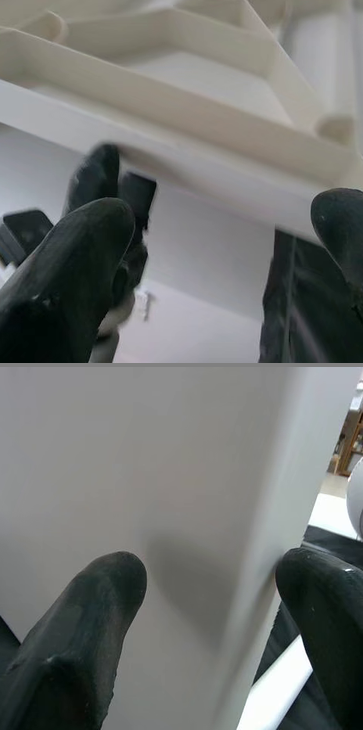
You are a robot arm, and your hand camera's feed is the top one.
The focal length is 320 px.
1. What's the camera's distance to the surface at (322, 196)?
9.7 cm
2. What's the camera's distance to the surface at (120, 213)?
9.3 cm
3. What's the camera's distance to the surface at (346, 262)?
8.0 cm
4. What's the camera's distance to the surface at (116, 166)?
17.4 cm
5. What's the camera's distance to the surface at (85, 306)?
7.0 cm
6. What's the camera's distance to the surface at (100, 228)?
8.0 cm
